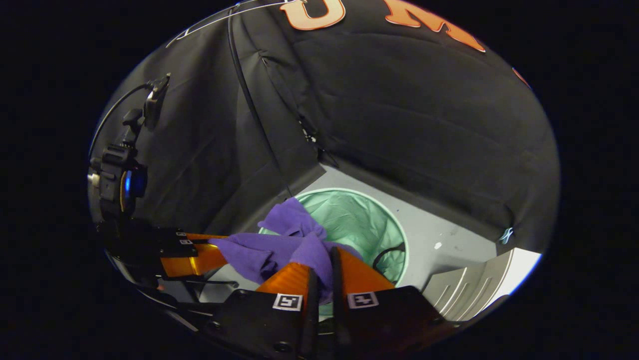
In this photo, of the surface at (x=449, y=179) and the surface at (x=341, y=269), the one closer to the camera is the surface at (x=341, y=269).
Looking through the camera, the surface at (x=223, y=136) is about 68.6 centimetres away.
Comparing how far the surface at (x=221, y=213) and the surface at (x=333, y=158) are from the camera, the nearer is the surface at (x=221, y=213).
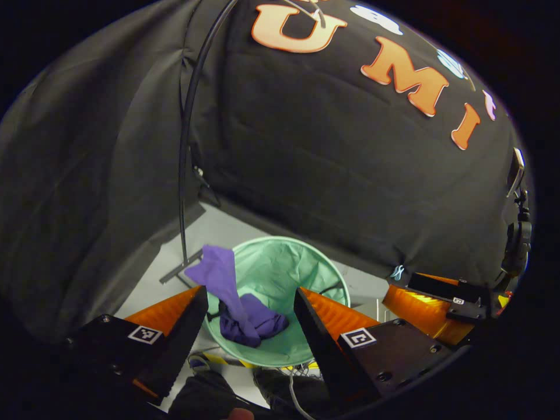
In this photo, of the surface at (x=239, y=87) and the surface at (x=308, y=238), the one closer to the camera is the surface at (x=239, y=87).
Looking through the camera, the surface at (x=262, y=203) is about 97.9 centimetres away.
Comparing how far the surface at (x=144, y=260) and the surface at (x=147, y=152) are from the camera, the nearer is the surface at (x=147, y=152).
